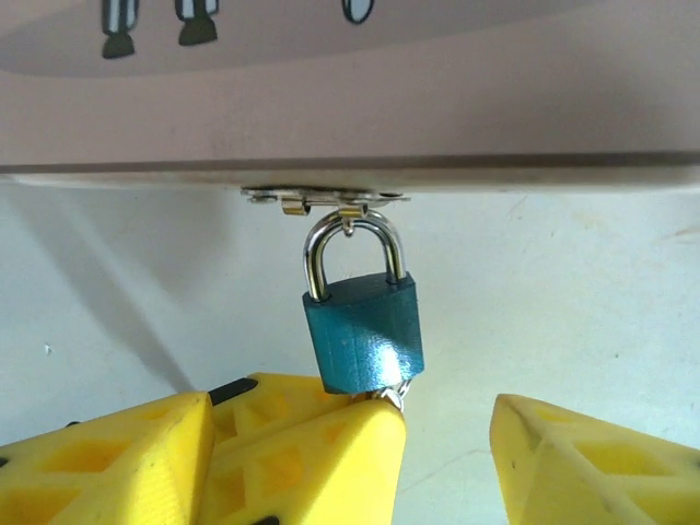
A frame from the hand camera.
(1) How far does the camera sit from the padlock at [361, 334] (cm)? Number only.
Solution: 9.0
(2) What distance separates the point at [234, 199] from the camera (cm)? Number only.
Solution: 15.9
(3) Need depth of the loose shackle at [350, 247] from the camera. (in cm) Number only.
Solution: 14.6
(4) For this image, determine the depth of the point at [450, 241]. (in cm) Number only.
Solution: 13.4
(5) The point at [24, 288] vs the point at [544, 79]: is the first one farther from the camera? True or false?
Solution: true
